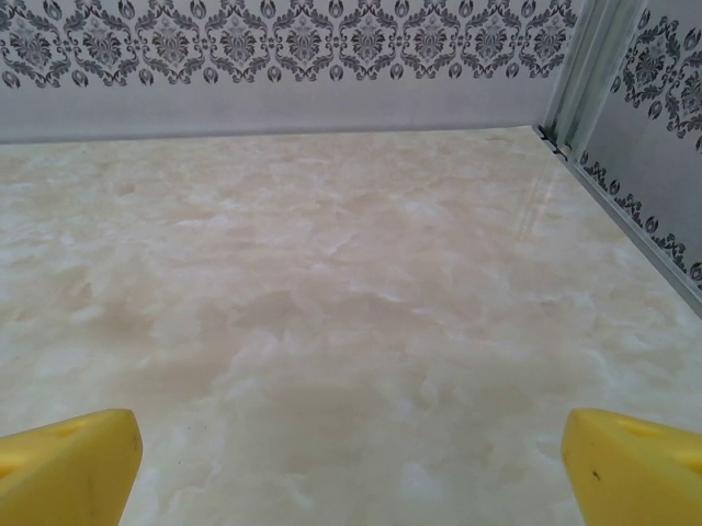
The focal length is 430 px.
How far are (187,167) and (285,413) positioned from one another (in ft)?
0.780

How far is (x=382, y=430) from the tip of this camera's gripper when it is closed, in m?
0.114

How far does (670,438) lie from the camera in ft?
0.243

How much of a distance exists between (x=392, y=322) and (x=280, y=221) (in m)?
0.116

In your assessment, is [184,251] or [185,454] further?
[184,251]

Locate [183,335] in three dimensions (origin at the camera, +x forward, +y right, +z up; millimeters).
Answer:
(232, -90, -37)

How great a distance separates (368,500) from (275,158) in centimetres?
28.0

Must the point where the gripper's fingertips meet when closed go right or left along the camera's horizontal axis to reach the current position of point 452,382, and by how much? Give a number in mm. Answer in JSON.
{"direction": "right", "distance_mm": 51}

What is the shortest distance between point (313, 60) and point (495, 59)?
0.177m

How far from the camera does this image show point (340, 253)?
0.286 m

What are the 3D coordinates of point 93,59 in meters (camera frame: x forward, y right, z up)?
(0.376, -0.227, 0.184)

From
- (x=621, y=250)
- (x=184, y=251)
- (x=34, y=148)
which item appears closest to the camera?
(x=184, y=251)

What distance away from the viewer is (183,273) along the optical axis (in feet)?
0.873

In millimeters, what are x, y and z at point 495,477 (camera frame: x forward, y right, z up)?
(186, 63, -91)

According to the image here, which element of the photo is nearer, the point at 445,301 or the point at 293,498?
the point at 293,498

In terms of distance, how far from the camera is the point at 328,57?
0.398m

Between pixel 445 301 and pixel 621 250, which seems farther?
pixel 621 250

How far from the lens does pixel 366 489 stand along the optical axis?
18.0cm

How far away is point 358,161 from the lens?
1.219 ft

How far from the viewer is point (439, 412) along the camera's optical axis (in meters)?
0.207

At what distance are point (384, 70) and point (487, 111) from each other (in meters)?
0.120

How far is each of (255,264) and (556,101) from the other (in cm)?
36.7

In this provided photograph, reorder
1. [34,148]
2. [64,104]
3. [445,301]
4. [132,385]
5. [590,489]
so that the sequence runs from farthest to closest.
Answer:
[64,104], [34,148], [445,301], [132,385], [590,489]

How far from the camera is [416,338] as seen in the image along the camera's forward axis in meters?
0.238

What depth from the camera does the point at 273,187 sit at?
13.32 inches

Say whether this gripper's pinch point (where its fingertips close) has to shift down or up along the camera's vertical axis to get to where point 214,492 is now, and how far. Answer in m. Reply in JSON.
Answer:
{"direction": "down", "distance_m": 0.057}

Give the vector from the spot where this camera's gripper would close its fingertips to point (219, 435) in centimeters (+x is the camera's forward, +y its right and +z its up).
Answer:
(10.0, -6.0, -4.1)
